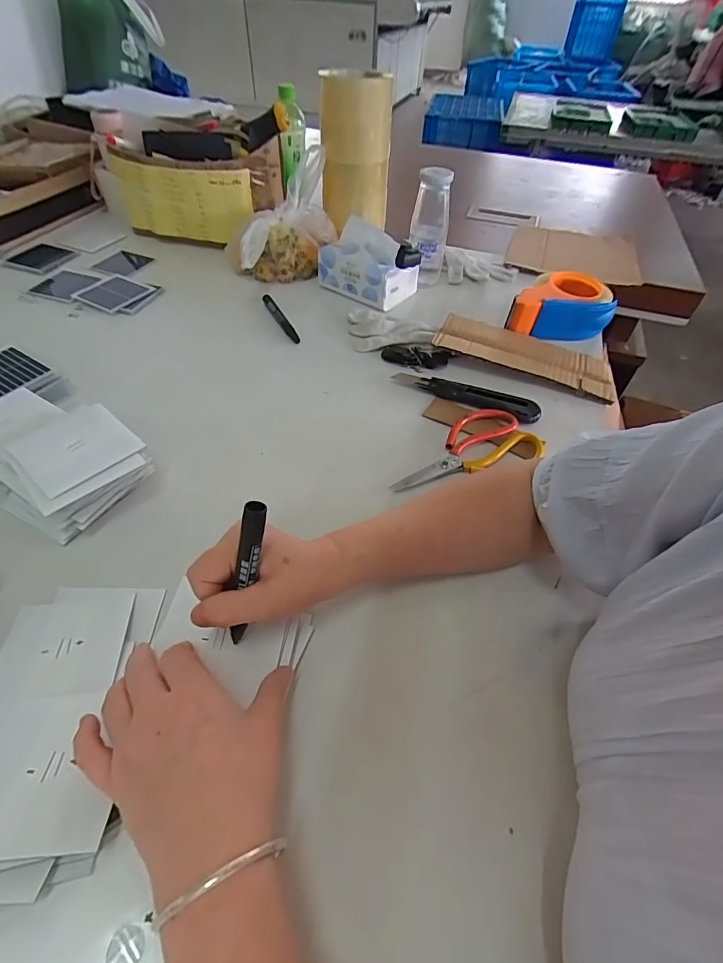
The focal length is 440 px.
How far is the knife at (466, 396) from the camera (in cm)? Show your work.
Edges: (396, 374), (540, 416)
Real span across the view ≈ 18.9 cm
Span in the image = √((540 − 396)² + (416 − 374)²) = 150 px
Depth = focal length × real span ÷ span in the image = 440 × 18.9 ÷ 150 = 55.4 cm
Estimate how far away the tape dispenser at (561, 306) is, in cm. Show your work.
Edges: (510, 306), (616, 306)
Real span across the view ≈ 16.0 cm
Span in the image = 616 − 510 = 106 px
Depth = focal length × real span ÷ span in the image = 440 × 16.0 ÷ 106 = 66.4 cm
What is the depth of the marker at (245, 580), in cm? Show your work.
Edges: (264, 503), (232, 641)
Real span across the view ≈ 9.4 cm
Span in the image = √((264 − 232)² + (641 − 503)²) = 142 px
Depth = focal length × real span ÷ span in the image = 440 × 9.4 ÷ 142 = 29.1 cm
